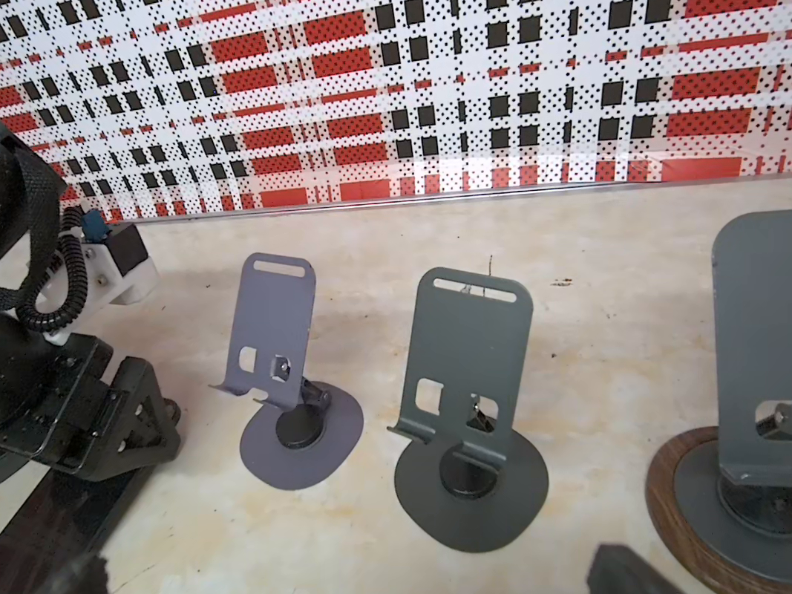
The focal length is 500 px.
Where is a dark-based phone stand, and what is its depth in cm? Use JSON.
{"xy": [308, 421], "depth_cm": 34.3}
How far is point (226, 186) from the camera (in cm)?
68.7
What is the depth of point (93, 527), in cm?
31.3
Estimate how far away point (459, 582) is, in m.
0.251
